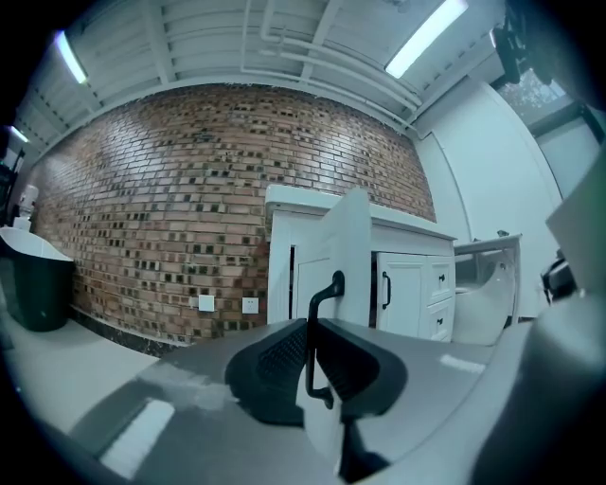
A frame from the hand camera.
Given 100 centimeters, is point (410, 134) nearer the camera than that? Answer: no
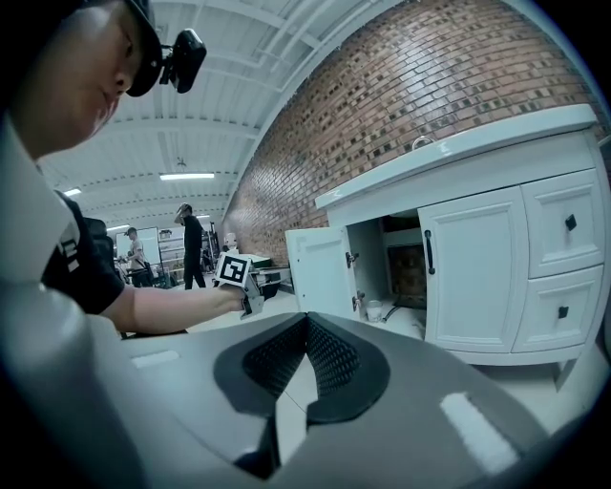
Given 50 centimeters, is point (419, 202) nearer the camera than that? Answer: yes
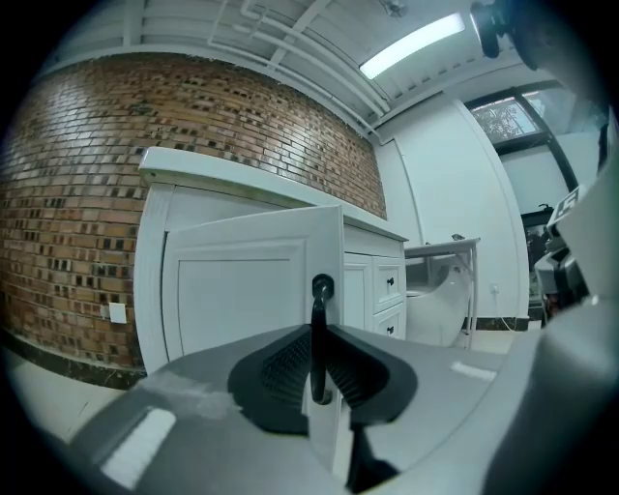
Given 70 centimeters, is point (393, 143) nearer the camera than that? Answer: no
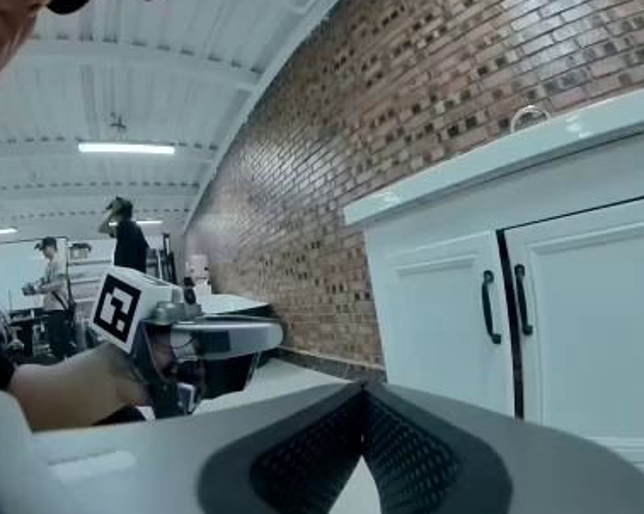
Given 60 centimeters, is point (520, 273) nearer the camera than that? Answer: yes
